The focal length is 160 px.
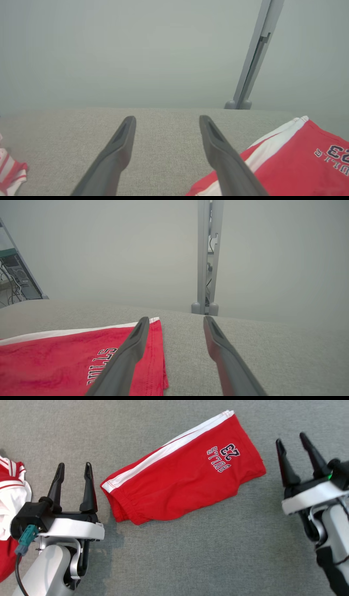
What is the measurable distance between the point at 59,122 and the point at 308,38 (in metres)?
0.80

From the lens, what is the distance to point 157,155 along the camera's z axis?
0.22 m

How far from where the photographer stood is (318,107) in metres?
0.73

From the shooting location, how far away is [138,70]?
0.57 m

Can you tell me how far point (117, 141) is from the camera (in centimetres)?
8.1

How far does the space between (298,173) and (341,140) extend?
5.83 inches

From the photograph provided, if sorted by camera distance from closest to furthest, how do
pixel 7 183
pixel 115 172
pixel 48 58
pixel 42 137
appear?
pixel 115 172
pixel 7 183
pixel 42 137
pixel 48 58

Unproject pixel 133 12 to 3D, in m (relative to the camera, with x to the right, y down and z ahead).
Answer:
(-0.123, -0.257, 0.492)

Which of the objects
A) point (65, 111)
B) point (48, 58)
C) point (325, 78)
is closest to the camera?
point (65, 111)

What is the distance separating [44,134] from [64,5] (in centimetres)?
40.1

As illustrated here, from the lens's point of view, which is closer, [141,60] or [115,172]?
[115,172]

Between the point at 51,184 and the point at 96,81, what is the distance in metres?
0.45

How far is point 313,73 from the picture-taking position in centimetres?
64.8

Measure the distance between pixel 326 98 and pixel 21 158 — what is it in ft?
3.38

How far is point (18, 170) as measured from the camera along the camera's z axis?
17.3 cm

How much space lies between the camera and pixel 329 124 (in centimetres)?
34.6

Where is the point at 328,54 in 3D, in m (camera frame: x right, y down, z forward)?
(0.591, -0.166, 0.615)

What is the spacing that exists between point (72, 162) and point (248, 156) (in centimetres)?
22.8

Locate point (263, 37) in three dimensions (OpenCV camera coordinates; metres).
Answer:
(0.312, -0.213, 0.576)

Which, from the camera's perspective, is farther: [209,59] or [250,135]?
[209,59]

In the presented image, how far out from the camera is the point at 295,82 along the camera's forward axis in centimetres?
66.4

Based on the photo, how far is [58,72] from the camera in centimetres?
54.2
